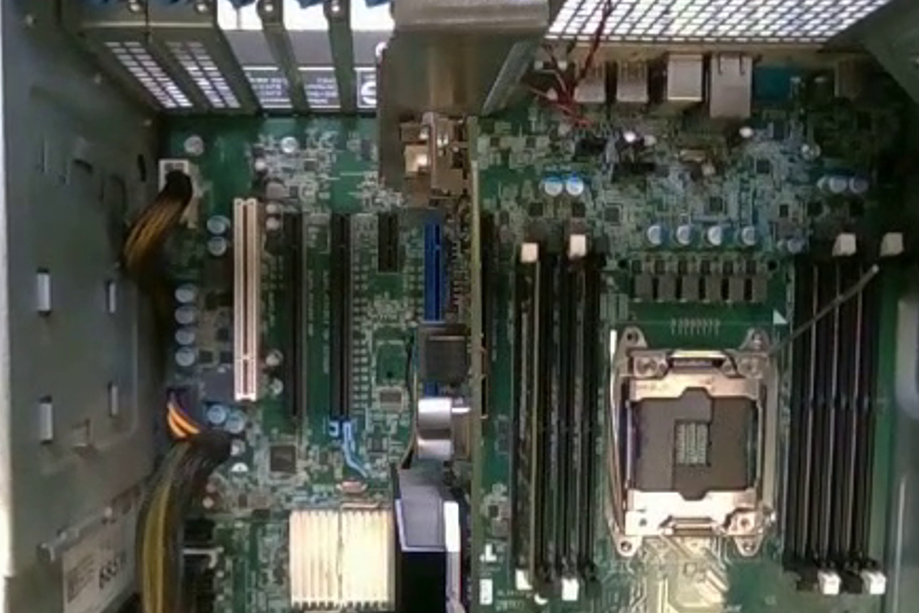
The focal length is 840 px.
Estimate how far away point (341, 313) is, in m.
0.365
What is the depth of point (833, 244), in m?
0.360
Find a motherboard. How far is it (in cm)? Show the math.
Pixel: (685, 347)
Edge pixels: (170, 391), (890, 409)
Span in the image = sqrt((890 - 170)^2 + (409 - 391)^2) = 720 px
Real span: about 31.7 cm
Depth = focal length * real span / span in the image = 840 * 31.7 / 720 = 37.0 cm
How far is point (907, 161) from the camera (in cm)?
35.0
